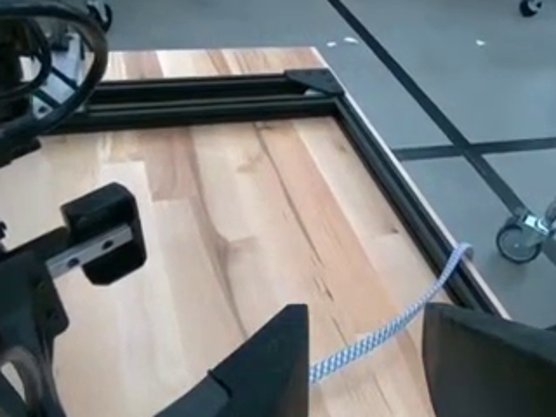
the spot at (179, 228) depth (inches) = 20
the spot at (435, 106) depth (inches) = 88
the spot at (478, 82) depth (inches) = 97
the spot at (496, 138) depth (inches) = 83
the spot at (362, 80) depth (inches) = 92
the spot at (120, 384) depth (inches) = 15
